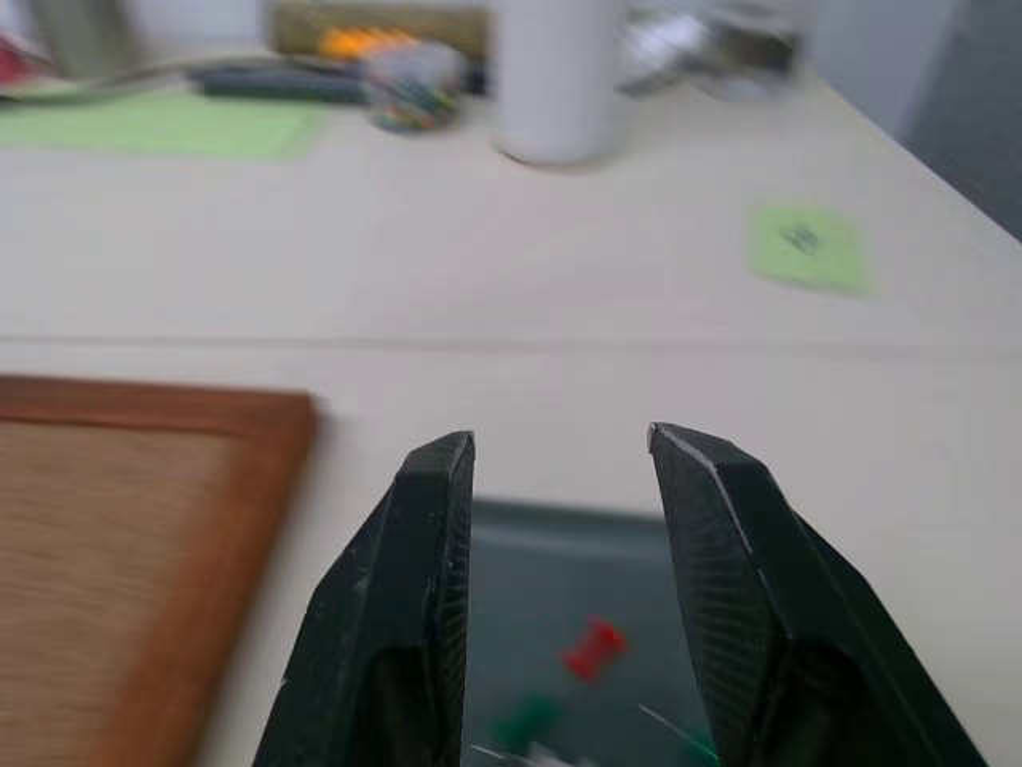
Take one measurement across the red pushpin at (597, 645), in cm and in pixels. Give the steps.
Physical size ≈ 1.5 cm
Opposite edges: (570, 673), (616, 628)
Size in the image = sqrt((616 - 570)^2 + (673 - 628)^2) = 64 px
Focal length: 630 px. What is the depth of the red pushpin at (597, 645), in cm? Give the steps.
Distance from the camera = focal length * physical size / size in the image = 630 * 1.5 / 64 = 14.8 cm
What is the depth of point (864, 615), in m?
0.06
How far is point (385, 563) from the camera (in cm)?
6.6
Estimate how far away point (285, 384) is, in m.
0.22
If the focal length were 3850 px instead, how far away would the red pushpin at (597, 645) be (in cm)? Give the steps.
Distance from the camera = focal length * physical size / size in the image = 3850 * 1.5 / 64 = 90.2 cm
